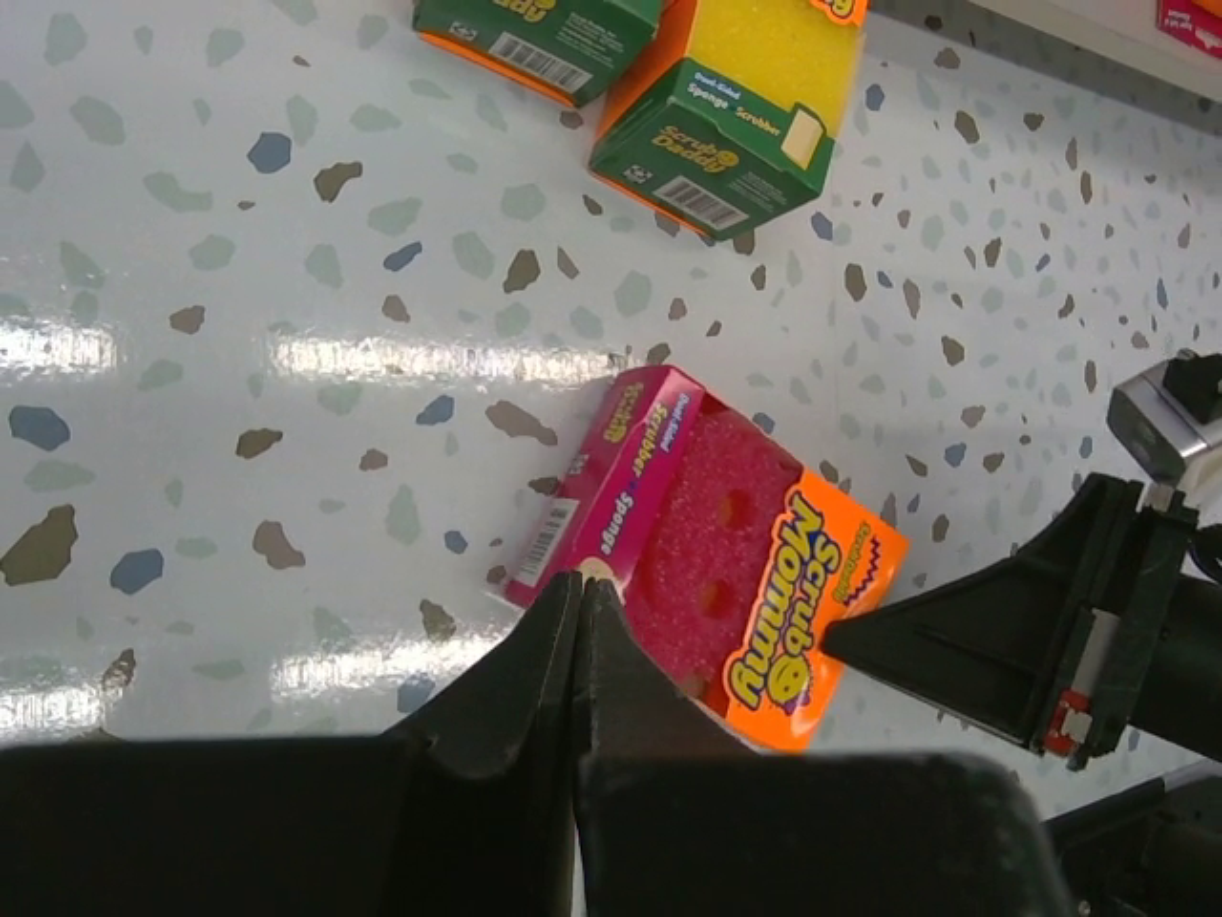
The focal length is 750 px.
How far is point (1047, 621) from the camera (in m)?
0.263
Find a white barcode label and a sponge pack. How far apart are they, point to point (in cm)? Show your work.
White barcode label: pixel (510, 48), depth ~ 26.8 cm
Sponge pack: pixel (732, 553), depth ~ 28.6 cm
Gap across the image ~ 20.2 cm
Depth gap = 28.6 - 26.8 = 1.8 cm
Distance = sqrt(gap across the image**2 + depth gap**2) = sqrt(20.2**2 + 1.8**2) = 20.3 cm
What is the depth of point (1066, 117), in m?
0.457
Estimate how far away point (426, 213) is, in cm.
27.6
